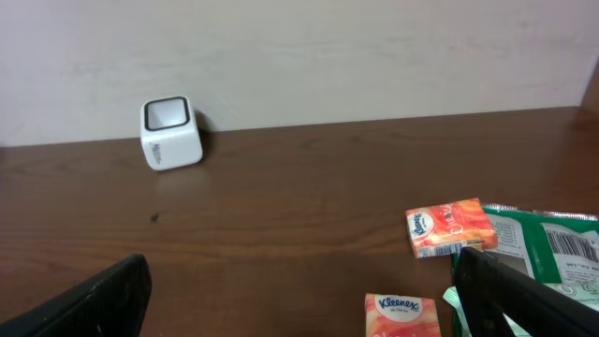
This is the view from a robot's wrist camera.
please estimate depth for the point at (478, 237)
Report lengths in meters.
~0.278 meters
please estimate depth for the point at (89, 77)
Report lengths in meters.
~0.566 meters
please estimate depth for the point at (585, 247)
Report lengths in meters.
~0.284 meters
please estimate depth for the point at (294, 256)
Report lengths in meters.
~0.322 meters
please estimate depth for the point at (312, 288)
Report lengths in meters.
~0.286 meters
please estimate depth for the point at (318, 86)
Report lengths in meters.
~0.582 meters
